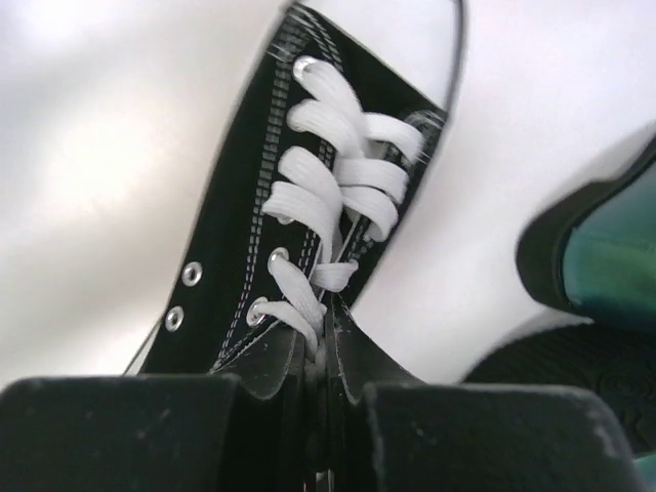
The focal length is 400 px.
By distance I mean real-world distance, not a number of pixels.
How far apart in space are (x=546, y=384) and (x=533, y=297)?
0.221 feet

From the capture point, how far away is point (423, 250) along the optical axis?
0.267m

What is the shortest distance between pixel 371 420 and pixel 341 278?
0.102 m

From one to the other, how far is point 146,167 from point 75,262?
6.6cm

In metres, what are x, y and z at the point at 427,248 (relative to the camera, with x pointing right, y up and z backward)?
(0.067, 0.001, -0.268)

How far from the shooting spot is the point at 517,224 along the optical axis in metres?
0.280

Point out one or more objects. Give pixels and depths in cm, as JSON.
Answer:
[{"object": "dress shoe", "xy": [610, 263], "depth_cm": 22.5}, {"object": "black sneaker", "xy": [237, 235], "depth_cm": 13.5}]

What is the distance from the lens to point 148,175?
225mm

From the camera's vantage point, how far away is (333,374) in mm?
80

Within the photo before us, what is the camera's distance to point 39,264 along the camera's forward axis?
0.718 ft

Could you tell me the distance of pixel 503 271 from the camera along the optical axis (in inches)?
11.13

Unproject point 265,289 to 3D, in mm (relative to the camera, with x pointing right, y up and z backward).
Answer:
(-21, -13, -135)

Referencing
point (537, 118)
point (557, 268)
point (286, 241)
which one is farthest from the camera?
point (537, 118)

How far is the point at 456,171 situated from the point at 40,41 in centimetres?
24.7

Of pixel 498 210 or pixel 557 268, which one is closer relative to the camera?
pixel 557 268

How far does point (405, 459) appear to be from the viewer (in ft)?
0.100

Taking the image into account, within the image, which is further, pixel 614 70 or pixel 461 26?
pixel 614 70

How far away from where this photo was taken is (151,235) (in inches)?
9.02
